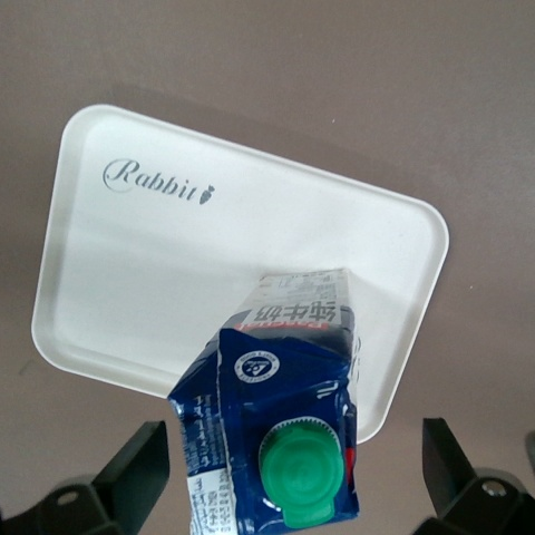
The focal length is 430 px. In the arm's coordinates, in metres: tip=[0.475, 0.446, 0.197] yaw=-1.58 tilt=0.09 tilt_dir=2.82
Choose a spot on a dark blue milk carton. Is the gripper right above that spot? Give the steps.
Dark blue milk carton: at (262, 404)
Where the gripper would land: (295, 426)
Offset right in the image ≈ -0.012 m
Offset up in the image ≈ 0.011 m
Image right, in the arm's axes = (cos(yaw), sin(yaw)) = (cos(-1.58), sin(-1.58)) = (-0.009, -1.000)
Image up, in the arm's axes = (-sin(yaw), cos(yaw)) = (1.000, -0.009)
Move = offset right × image right + offset up × image up = -0.012 × (-0.009, -1.000) + 0.011 × (1.000, -0.009) = (0.011, 0.012) m
Goal = tip + move = (0.475, 0.446) + (0.011, 0.012) = (0.486, 0.458) m
Distance to move = √(0.011² + 0.012²) = 0.016 m
Lined up (within 0.02 m)? 0.016 < 0.02, so yes
